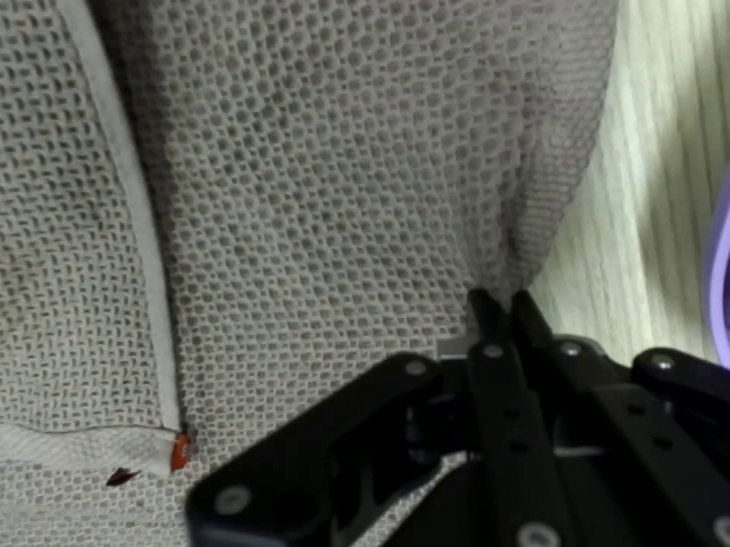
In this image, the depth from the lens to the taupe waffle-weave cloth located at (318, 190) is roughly seventeen centimetres.
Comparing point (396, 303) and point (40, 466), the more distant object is point (40, 466).
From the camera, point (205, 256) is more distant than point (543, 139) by three centimetres.
